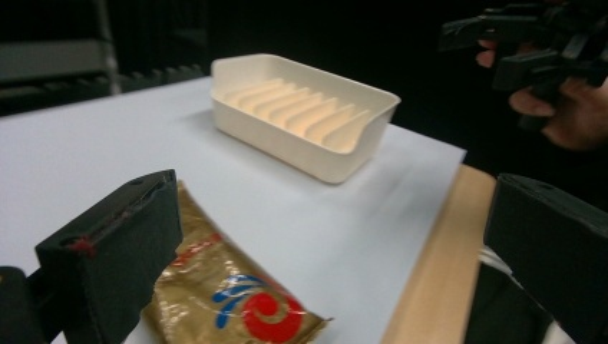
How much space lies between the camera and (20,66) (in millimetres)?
1339

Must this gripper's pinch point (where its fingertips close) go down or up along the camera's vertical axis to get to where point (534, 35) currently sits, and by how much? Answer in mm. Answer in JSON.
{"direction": "up", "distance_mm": 128}

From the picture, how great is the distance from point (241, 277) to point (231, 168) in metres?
0.179

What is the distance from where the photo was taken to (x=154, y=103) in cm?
49.0

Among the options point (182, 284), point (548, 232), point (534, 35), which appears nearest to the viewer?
point (548, 232)

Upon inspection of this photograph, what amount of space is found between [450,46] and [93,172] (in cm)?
38.2

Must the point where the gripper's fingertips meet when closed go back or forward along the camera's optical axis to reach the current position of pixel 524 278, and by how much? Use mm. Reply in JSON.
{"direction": "back", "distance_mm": 39}

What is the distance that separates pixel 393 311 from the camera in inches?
9.52

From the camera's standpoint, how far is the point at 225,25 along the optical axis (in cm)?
136.0

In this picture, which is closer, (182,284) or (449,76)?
(182,284)

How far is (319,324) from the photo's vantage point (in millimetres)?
205

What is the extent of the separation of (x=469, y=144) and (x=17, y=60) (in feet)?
5.830

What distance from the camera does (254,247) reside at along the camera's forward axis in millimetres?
274

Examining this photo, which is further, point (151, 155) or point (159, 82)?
point (159, 82)

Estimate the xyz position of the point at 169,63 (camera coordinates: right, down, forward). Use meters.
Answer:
(-0.995, -0.809, 2.319)

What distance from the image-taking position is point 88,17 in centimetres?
172.3

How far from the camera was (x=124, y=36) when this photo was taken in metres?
2.028

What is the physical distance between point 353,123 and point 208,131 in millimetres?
203

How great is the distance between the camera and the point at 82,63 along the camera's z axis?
148.6 centimetres

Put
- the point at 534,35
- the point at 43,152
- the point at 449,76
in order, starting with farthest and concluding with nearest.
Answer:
the point at 449,76
the point at 43,152
the point at 534,35

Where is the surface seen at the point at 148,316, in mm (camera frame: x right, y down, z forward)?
(-96, 90, 191)

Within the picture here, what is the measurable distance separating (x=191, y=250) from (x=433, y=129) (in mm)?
754

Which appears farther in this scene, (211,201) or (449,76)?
(449,76)

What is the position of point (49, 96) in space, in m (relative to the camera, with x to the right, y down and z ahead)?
(-1.441, -0.426, 1.752)

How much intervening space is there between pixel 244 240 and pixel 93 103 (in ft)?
1.153

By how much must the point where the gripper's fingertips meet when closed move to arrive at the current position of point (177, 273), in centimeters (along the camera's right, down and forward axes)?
(-9.6, 6.3, 9.8)

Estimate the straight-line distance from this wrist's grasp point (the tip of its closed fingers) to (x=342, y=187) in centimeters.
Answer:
26.7
